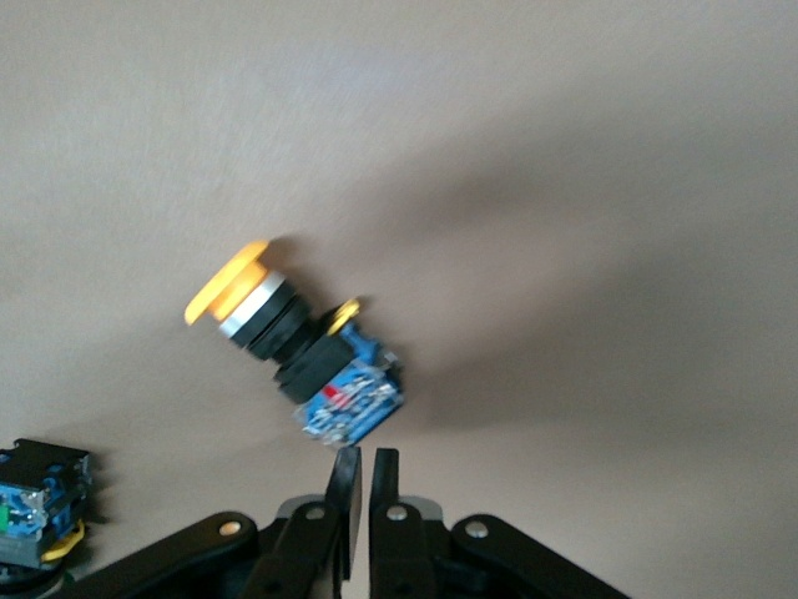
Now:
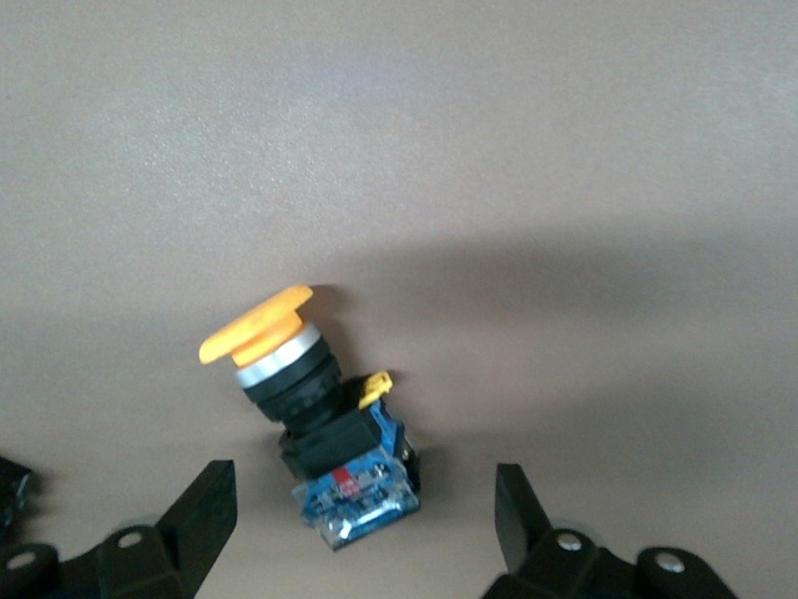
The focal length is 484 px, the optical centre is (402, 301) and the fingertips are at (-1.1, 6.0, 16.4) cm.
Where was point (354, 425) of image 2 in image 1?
[328, 346]
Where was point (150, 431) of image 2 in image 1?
[172, 397]
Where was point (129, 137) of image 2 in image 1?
[78, 148]
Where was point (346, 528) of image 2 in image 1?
[346, 434]
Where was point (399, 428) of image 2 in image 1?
[378, 346]
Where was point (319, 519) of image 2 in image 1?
[322, 432]
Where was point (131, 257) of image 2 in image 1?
[113, 254]
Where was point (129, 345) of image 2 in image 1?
[134, 328]
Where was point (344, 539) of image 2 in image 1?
[348, 443]
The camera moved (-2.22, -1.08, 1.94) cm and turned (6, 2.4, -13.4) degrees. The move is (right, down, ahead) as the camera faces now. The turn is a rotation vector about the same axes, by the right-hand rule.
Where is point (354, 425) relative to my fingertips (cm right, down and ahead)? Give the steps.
In image 1: (328, 346)
Lens distortion: small
Corrected for the turn = (328, 346) rotated by (-6, -2.4, 13.4) degrees = (292, 377)
Disparity in x = 292 - 354 = -62 px
Pixels from centre = 292 - 402 = -110 px
Depth = (focal length * move right - pixels from centre * move ahead) / disparity = (484 * (-2.22) - (-110) * 1.94) / (-62) = (-1074.48 - (-213.4)) / (-62) = -861.08 / (-62) = 13.9 cm
Right of the camera = (x - centre x) * depth / focal length = (354 - 402) * 13.9 / 484 = -1.4 cm
Down from the camera = (y - centre y) * depth / focal length = (425 - 301) * 13.9 / 484 = 3.6 cm
Offset = (right, down, depth) - fingertips = (-1.4, 3.6, 13.9) - (-1.1, 6.0, 16.4) = (-0.3, -2.4, -2.5) cm
Between the fingers? no
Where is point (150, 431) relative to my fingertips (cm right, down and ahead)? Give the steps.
In image 1: (172, 397)
Lens distortion: small
Corrected for the turn = (172, 397) rotated by (-6, -2.4, 13.4) degrees = (119, 392)
Disparity in y = 392 - 431 = -39 px
Pixels from centre = 392 - 301 = 91 px
Depth = (focal length * move down - pixels from centre * move ahead) / disparity = (484 * (-1.08) - 91 * 1.94) / (-39) = (-522.72 - 176.54) / (-39) = -699.26 / (-39) = 17.9 cm
Right of the camera = (x - centre x) * depth / focal length = (150 - 402) * 17.9 / 484 = -9.3 cm
Down from the camera = (y - centre y) * depth / focal length = (431 - 301) * 17.9 / 484 = 4.8 cm
Offset = (right, down, depth) - fingertips = (-9.3, 4.8, 17.9) - (-1.1, 6.0, 16.4) = (-8.2, -1.2, 1.5) cm
Between the fingers? no
